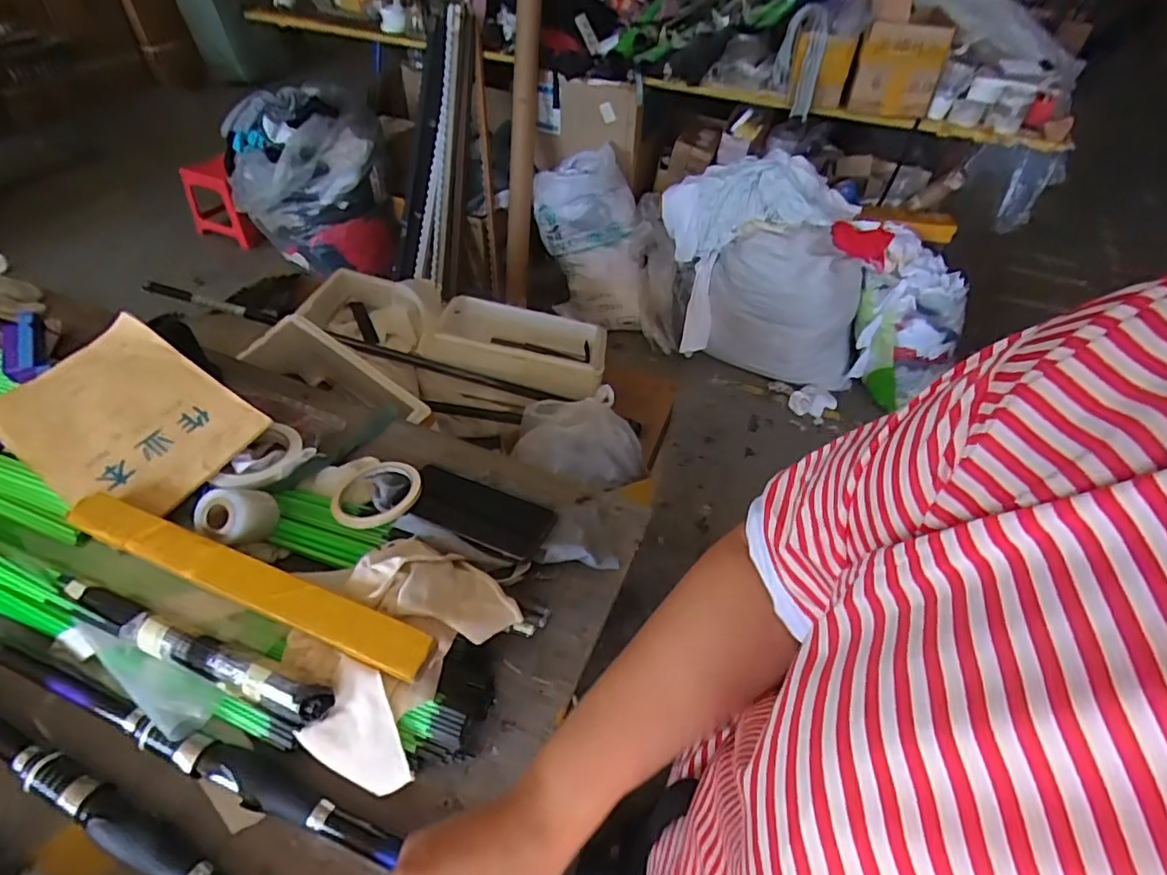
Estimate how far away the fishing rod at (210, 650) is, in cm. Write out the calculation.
Endpoints: (64, 592), (327, 713)
Real size ≈ 23.5 cm
Size in pixels = sqrt((327 - 64)^2 + (713 - 592)^2) = 289 px
Focal length ≈ 600 px
Depth = focal length * real size / size in pixels = 600 * 23.5 / 289 = 48.8 cm
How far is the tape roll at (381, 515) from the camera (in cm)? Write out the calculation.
Endpoints: (332, 515), (421, 477)
Real size ≈ 10.2 cm
Size in pixels = sqrt((421 - 332)^2 + (515 - 477)^2) = 97 px
Depth = focal length * real size / size in pixels = 600 * 10.2 / 97 = 63.1 cm
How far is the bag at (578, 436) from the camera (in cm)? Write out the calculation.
Endpoints: (511, 453), (642, 453)
Real size ≈ 22.4 cm
Size in pixels = 642 - 511 = 131 px
Depth = focal length * real size / size in pixels = 600 * 22.4 / 131 = 102.6 cm
